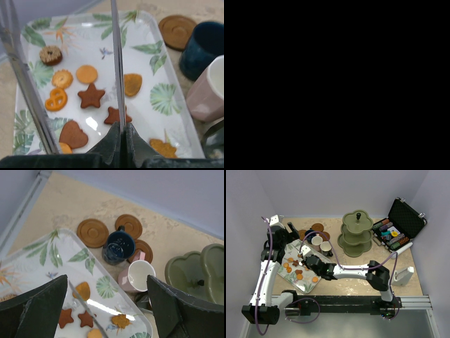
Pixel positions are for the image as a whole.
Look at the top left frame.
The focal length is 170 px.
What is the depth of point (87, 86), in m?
0.33
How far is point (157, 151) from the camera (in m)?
0.28
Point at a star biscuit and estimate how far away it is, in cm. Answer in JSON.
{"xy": [91, 96], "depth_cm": 30.5}
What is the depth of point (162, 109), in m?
0.32
